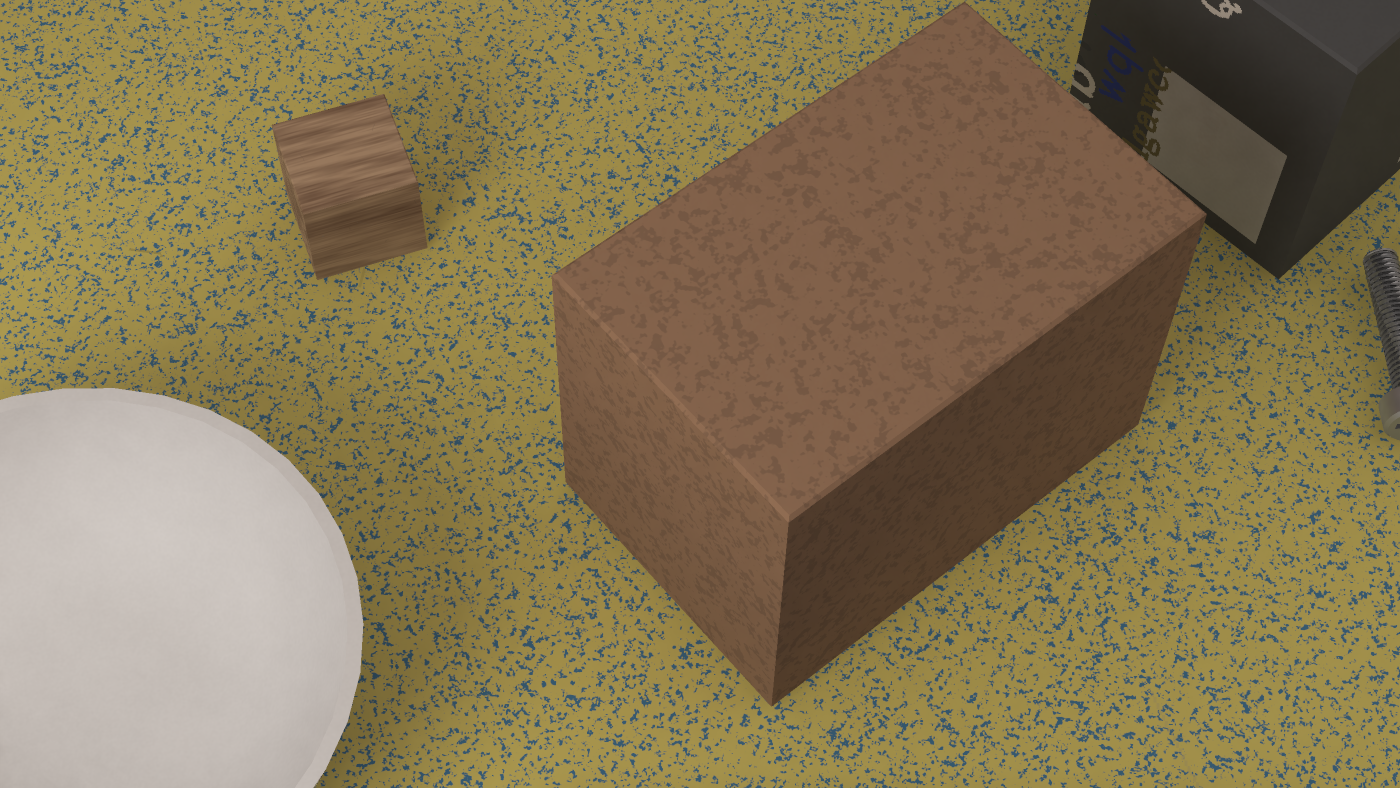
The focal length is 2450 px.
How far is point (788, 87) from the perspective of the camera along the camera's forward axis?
0.589 metres

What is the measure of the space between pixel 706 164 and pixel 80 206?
14.6cm

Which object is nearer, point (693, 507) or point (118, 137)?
point (693, 507)

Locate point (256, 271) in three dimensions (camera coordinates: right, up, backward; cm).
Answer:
(-10.1, 2.8, -55.9)

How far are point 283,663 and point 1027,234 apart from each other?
0.172m

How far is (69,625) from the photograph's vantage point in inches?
19.98

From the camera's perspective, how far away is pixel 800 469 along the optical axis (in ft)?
1.445

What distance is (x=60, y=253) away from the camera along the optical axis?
0.561 m

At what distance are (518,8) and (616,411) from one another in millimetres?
160

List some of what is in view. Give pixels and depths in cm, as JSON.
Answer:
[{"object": "box", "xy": [866, 344], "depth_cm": 45.5}]

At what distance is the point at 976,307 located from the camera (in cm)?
45.9

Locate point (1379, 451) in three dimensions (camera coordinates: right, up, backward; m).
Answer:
(0.149, -0.013, -0.538)

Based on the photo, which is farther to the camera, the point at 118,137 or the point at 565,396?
the point at 118,137

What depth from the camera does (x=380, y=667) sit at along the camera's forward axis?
50.8cm

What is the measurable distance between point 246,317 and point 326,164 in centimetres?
4.0

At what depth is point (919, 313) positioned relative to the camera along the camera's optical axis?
0.458 meters

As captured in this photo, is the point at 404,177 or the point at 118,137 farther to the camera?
the point at 118,137

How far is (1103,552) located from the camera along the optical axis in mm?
524
